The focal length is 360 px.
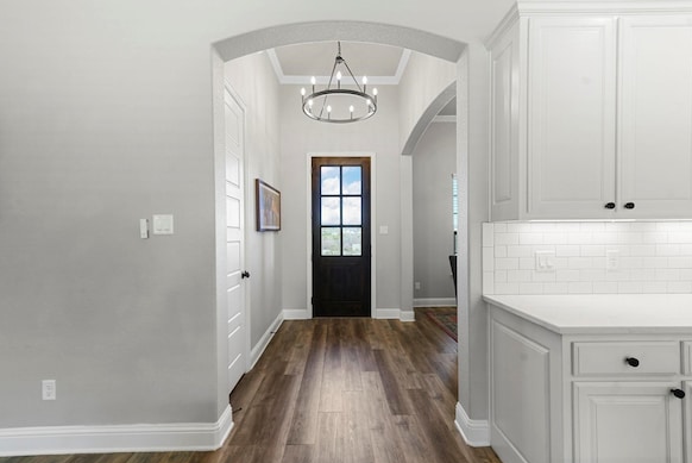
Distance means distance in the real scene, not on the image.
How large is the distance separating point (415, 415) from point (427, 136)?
184 inches

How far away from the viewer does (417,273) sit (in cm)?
606

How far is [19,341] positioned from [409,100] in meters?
4.25

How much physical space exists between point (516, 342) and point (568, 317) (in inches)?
11.5

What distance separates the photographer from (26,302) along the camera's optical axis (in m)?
2.00

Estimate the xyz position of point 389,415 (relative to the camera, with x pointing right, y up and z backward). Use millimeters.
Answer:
(291, -1235, -2400)

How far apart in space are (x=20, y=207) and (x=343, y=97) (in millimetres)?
4037

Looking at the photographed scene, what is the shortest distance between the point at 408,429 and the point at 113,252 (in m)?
2.05

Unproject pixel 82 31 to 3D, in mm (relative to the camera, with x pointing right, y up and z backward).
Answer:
(-1488, 1127, -2024)

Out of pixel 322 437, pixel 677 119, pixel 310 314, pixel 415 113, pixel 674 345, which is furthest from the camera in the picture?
pixel 310 314

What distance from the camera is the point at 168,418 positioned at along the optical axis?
2.04 meters

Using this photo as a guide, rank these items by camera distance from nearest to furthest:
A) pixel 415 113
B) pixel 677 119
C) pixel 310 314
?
pixel 677 119 → pixel 415 113 → pixel 310 314

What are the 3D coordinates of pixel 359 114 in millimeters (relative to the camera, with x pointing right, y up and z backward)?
(196, 1669, -5181)

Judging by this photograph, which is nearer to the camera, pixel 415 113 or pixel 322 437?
pixel 322 437

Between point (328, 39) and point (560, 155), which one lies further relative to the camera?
point (328, 39)

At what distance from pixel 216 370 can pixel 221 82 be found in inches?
68.7

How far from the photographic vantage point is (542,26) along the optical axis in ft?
5.80

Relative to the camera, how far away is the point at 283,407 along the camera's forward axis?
8.27ft

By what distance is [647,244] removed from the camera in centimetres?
210

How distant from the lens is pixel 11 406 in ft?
6.54

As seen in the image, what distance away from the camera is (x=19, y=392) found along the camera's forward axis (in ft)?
6.55

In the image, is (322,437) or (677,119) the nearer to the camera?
(677,119)

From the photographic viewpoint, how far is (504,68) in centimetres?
195
